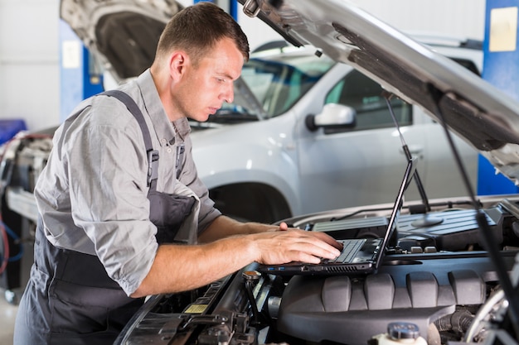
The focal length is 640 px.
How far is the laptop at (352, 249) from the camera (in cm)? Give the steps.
Endpoints: (259, 271), (416, 160)
Real span ~ 46.9 cm
Span in pixels = sqrt((416 - 259)**2 + (271 - 160)**2) = 192 px
Distance = focal length * real span / span in pixels = 640 * 46.9 / 192 = 156.3 cm
